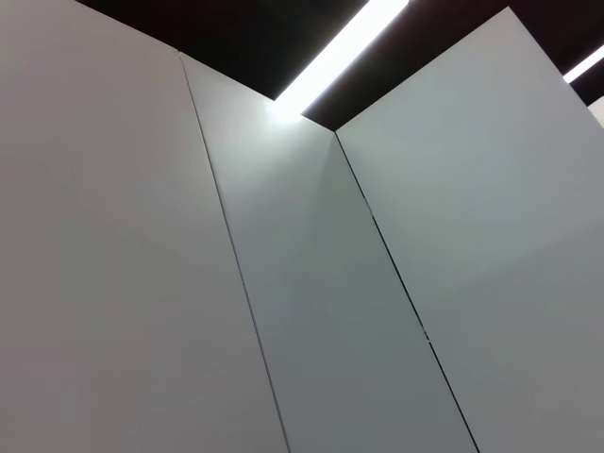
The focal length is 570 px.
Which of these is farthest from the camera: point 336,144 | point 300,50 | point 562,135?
point 300,50

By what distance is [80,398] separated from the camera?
0.483m

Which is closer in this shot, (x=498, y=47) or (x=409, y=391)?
(x=409, y=391)

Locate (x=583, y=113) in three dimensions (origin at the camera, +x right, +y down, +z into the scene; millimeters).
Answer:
(479, -193, 967)

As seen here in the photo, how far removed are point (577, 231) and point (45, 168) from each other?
30.46 inches

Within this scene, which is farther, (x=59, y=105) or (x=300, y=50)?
(x=300, y=50)

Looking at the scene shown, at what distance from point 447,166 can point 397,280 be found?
23.9 centimetres

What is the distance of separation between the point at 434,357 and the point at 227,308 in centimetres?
47.4

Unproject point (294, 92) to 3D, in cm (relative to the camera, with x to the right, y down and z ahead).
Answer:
(-0.4, -68.0, 286.8)

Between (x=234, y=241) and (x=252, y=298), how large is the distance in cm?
8.8

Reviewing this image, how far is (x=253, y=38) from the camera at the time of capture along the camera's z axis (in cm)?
253.2

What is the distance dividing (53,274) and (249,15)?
209.8cm

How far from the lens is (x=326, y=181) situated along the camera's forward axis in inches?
43.34

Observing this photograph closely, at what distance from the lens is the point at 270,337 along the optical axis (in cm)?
70.3

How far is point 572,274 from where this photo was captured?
90.4 centimetres

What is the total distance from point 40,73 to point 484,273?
2.433ft

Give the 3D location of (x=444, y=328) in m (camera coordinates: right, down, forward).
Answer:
(0.258, 0.173, 0.999)

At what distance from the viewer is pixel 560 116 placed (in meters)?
0.991

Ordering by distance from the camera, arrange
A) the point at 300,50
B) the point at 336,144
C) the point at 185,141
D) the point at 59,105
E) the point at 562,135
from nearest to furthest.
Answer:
the point at 59,105 < the point at 185,141 < the point at 562,135 < the point at 336,144 < the point at 300,50

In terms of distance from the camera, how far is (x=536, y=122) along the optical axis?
1015mm

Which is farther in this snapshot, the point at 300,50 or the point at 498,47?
the point at 300,50

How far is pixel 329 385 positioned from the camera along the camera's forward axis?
73.5 cm

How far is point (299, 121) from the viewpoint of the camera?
1182 millimetres
